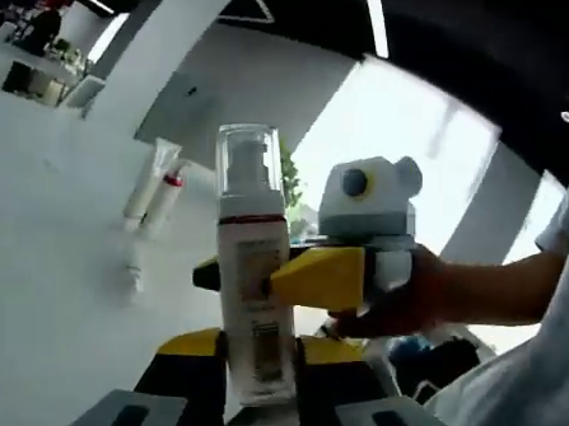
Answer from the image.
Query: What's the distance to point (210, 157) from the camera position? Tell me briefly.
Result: The camera is 3.00 m from point (210, 157).
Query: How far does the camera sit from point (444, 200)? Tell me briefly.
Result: Close to 2.24 m.
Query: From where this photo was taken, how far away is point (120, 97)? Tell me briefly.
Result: I'd say 2.30 m.
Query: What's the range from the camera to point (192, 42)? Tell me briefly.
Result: It's roughly 2.58 m from the lens.
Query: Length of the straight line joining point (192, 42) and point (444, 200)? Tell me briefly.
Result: My estimate is 3.20 m.
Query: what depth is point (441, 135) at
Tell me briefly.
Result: Estimated at 2.31 m.
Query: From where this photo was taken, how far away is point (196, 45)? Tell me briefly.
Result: The depth is 3.35 m.
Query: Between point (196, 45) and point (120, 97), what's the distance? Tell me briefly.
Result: Around 1.73 m, point to point.
